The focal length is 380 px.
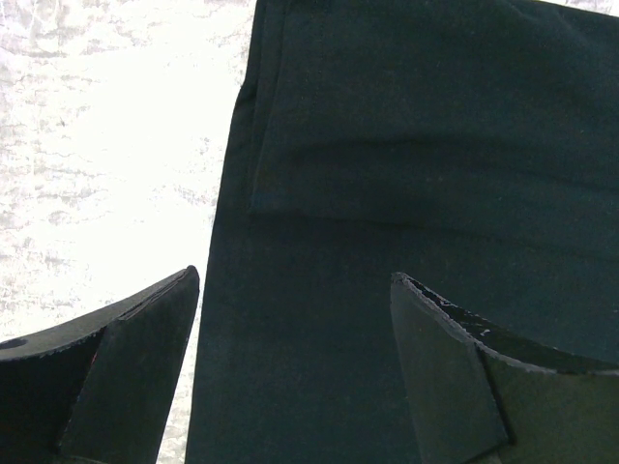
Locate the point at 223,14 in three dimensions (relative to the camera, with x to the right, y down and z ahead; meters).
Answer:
(-0.045, -0.118, 0.201)

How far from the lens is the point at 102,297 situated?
23.3cm

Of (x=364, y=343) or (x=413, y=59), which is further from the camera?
(x=364, y=343)

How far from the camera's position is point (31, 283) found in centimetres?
22.7

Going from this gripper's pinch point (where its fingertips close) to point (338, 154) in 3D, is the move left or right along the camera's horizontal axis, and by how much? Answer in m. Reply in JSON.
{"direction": "right", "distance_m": 0.023}

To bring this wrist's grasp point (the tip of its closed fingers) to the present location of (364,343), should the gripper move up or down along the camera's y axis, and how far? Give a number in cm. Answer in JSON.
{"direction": "down", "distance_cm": 5.6}

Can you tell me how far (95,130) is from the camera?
8.23 inches

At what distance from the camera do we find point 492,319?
0.841 ft

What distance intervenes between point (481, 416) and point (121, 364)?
8.0 centimetres

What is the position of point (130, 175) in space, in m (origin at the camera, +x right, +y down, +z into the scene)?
(-0.102, -0.034, 0.217)

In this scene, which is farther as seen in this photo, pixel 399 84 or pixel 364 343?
pixel 364 343

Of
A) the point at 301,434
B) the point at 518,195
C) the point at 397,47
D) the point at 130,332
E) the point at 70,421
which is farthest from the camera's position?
the point at 301,434

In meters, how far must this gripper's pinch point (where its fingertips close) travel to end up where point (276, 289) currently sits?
0.093

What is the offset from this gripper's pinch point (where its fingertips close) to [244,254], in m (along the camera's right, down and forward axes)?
(-0.033, -0.005, 0.083)

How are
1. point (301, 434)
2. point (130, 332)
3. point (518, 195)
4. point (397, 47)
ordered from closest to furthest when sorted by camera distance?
point (130, 332)
point (397, 47)
point (518, 195)
point (301, 434)

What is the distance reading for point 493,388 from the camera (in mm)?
66

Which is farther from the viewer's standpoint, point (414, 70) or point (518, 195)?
point (518, 195)

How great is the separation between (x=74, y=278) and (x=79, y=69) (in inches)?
4.75

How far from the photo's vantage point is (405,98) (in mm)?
211

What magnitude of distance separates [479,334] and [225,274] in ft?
0.572

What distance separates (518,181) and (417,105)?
0.081 meters

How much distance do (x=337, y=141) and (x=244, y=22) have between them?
0.081 m

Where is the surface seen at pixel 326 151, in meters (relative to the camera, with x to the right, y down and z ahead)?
(0.010, -0.047, 0.215)

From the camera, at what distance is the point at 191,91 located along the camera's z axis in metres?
0.209

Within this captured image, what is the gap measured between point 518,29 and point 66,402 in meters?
0.260

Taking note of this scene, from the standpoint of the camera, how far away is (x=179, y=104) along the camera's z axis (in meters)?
0.210

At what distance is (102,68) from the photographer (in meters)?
0.202
